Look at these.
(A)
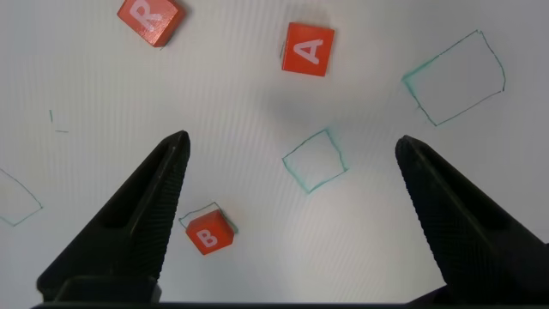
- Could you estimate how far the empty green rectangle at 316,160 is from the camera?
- 8.8in
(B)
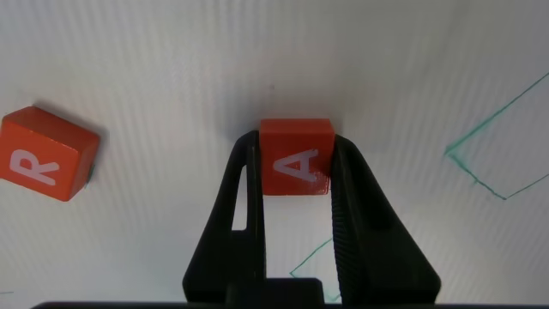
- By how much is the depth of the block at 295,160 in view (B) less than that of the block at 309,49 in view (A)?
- 2.7in
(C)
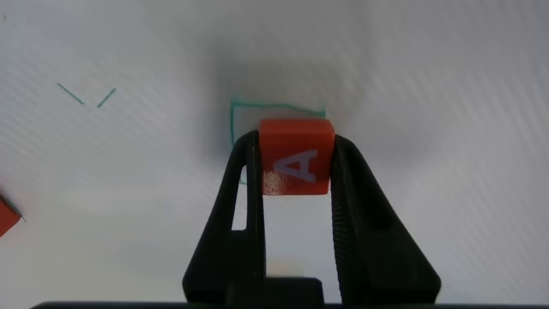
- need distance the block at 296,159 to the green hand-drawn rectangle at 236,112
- 1.3in
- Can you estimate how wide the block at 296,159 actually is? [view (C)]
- 1.1in
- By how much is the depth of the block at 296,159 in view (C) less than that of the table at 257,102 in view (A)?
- 3.8in
